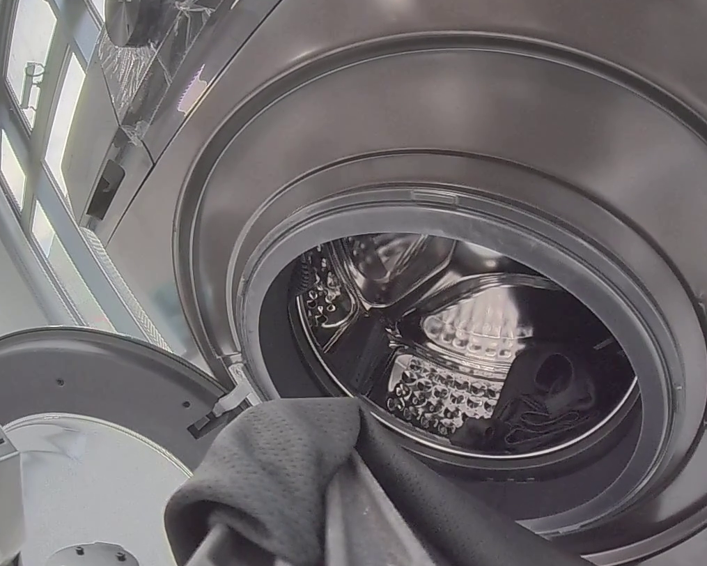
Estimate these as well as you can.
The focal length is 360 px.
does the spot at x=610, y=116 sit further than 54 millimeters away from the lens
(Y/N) Y
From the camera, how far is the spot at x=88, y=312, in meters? About 2.924 meters
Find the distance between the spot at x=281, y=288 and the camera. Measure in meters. About 0.299 meters
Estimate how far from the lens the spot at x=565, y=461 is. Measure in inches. About 11.3 inches
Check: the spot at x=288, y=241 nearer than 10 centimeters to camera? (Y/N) N
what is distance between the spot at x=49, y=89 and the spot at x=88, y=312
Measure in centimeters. About 218.3 centimeters
